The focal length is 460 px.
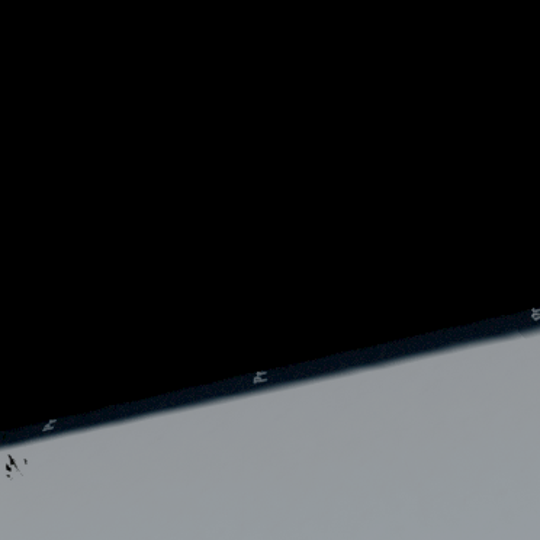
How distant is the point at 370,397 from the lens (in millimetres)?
4082

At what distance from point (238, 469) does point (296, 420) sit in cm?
69

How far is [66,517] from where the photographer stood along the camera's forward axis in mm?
3672

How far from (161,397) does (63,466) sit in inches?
48.8

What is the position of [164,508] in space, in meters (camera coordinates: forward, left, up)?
(3.53, 0.87, -2.00)

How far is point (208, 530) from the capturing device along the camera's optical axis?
326 cm

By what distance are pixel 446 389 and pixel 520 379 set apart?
0.53 meters

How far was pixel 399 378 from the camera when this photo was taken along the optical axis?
4199 mm

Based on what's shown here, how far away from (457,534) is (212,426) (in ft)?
7.18

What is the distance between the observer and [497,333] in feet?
14.5

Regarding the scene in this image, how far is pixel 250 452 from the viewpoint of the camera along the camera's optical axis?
3.85 meters

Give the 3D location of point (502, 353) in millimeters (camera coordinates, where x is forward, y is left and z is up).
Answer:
(4156, -1915, -752)

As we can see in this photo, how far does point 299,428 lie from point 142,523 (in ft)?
5.05

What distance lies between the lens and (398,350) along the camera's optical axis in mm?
4541

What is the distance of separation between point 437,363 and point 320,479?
153cm

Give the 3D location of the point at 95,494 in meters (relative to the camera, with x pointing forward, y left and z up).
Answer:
(3.85, 1.61, -2.08)

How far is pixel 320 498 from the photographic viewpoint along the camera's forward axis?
3302 millimetres

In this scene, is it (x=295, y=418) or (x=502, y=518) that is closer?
(x=502, y=518)

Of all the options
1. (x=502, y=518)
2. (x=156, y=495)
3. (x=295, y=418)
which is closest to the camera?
(x=502, y=518)

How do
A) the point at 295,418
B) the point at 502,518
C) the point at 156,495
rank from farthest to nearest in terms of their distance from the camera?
1. the point at 295,418
2. the point at 156,495
3. the point at 502,518

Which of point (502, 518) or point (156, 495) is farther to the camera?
point (156, 495)

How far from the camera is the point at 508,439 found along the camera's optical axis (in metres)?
3.41
